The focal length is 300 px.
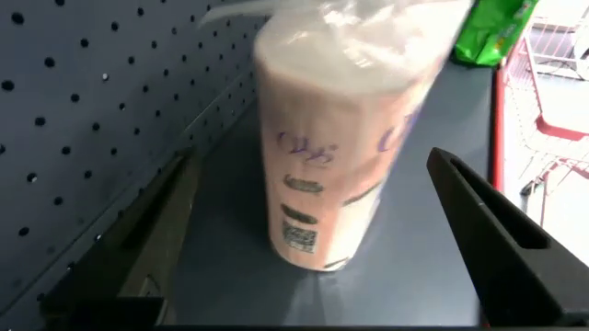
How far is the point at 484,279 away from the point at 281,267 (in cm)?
19.1

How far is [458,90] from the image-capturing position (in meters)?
0.379

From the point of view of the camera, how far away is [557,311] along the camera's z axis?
0.063 meters

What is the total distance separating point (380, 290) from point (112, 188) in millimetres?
233

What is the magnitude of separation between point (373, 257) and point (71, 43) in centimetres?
26.8

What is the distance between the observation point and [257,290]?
249 mm

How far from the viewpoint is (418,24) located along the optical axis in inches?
5.20

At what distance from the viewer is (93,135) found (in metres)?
0.227

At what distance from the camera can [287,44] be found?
4.49 inches

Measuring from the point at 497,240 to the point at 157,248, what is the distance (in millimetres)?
95

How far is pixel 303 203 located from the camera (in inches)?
6.71

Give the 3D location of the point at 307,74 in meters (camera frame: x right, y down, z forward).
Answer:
(0.005, -0.036, 0.112)

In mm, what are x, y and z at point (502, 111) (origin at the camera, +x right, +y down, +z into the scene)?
(244, -70, 353)

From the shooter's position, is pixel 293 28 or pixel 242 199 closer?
pixel 293 28

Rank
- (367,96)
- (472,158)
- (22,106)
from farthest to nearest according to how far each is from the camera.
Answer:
(472,158)
(22,106)
(367,96)

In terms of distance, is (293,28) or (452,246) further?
(452,246)

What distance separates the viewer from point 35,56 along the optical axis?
7.21 inches

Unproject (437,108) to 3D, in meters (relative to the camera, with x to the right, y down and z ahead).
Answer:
(0.172, -0.074, 0.359)

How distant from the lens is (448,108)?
14.13 inches

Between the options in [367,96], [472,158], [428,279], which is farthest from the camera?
[472,158]

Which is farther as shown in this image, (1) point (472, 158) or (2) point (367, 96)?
(1) point (472, 158)

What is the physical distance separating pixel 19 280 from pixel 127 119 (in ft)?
0.440

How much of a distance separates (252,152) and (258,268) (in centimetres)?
14.0
